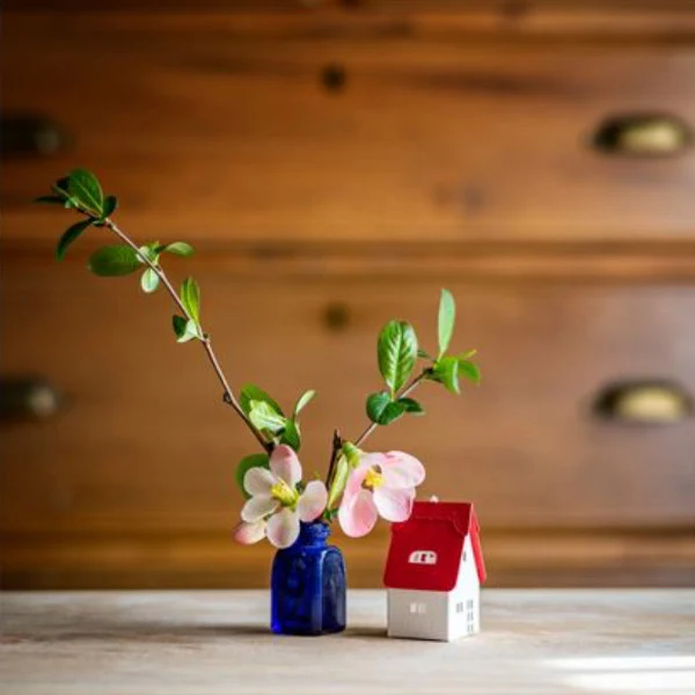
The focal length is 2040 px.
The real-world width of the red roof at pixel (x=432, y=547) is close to 46 mm.
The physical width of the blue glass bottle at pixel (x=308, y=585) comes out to 35 mm.
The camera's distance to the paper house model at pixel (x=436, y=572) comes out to 947 mm.
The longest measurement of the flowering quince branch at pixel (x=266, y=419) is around 228 mm.
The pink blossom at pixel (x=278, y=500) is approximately 44 mm in width.
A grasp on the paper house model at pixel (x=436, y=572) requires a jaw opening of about 46 mm.
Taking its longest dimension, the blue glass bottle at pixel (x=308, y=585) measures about 54 mm.
